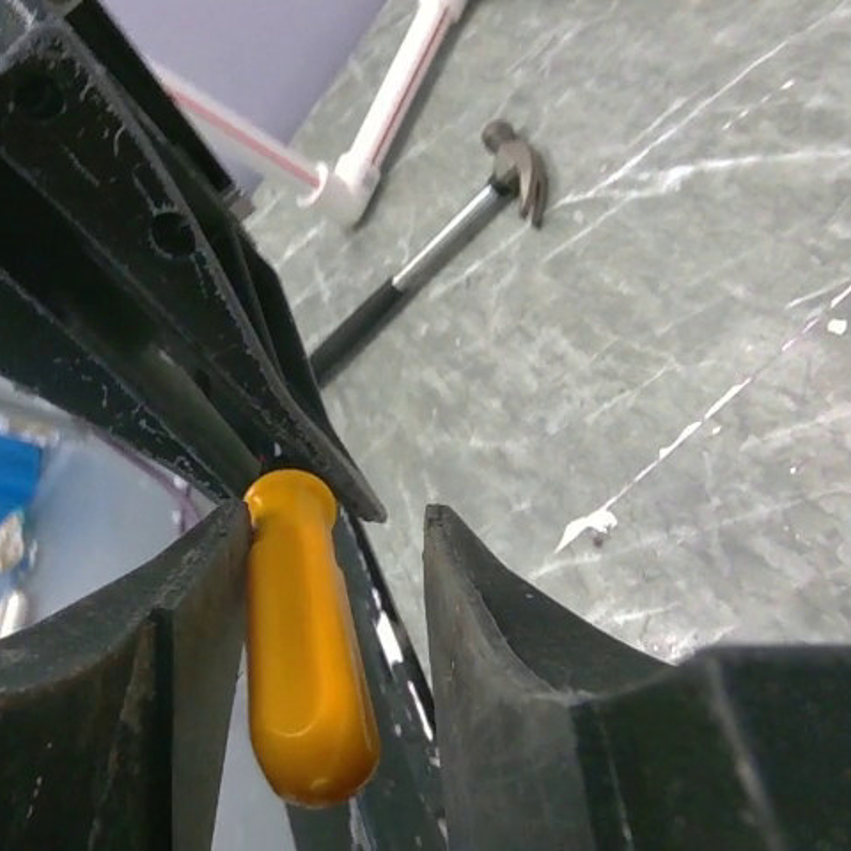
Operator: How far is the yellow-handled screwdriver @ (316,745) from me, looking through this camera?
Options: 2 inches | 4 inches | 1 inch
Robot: 4 inches
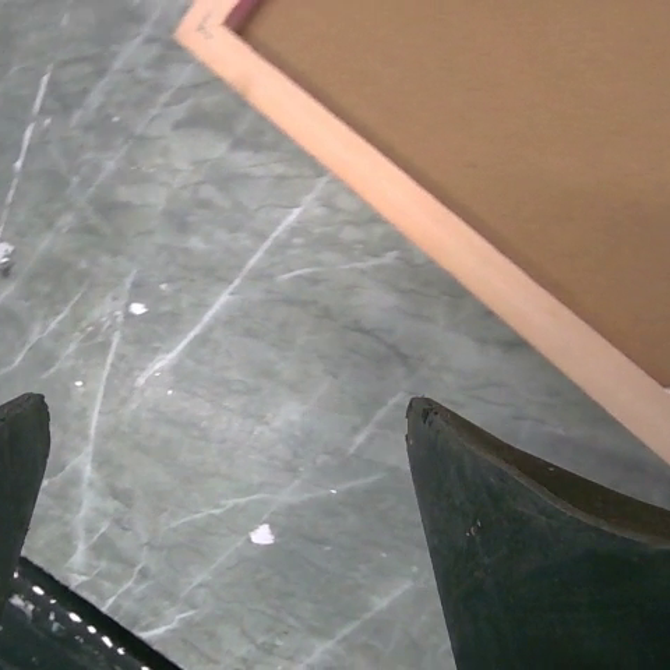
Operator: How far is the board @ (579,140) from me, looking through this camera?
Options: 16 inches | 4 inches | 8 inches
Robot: 8 inches
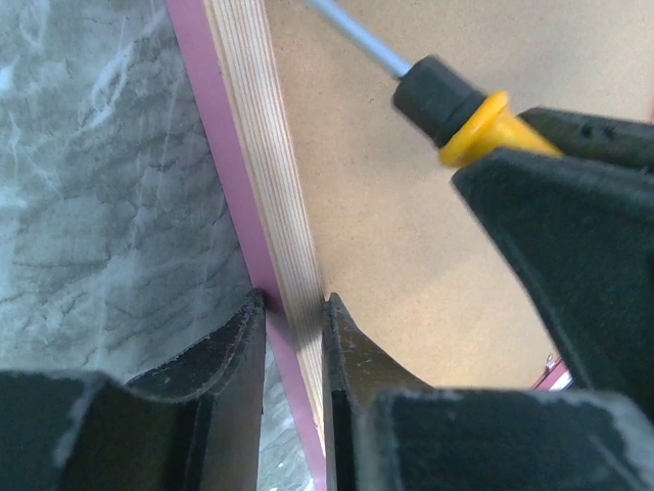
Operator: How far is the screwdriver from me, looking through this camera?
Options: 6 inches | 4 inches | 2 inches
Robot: 4 inches
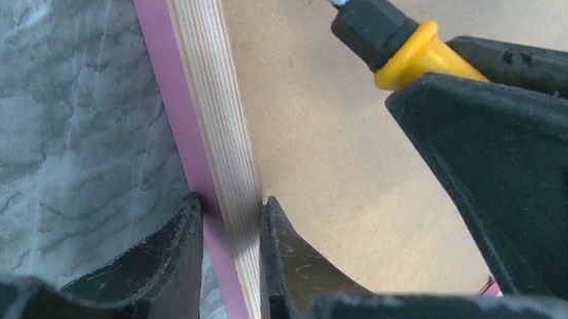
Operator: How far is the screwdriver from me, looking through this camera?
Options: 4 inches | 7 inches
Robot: 4 inches
